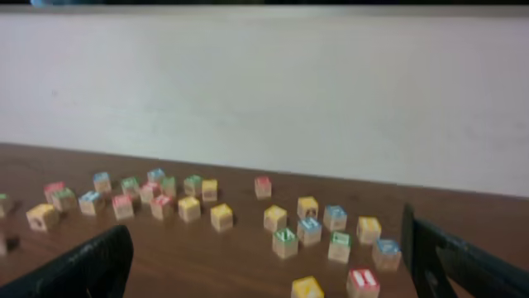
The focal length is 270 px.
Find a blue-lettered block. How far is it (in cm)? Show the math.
Location: (309, 227)
Endpoints: (309, 217), (309, 244)
Span in pixels = 244 - 217 = 27 px
Real span ≈ 4.4 cm
Distance from the camera = focal length * real span / span in pixels = 270 * 4.4 / 27 = 44.0 cm
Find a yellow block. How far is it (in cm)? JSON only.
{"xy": [274, 212], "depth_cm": 47.2}
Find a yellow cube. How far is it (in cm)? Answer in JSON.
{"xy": [307, 203], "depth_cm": 50.3}
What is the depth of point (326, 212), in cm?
48.7
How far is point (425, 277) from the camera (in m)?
0.083
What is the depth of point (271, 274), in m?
0.388
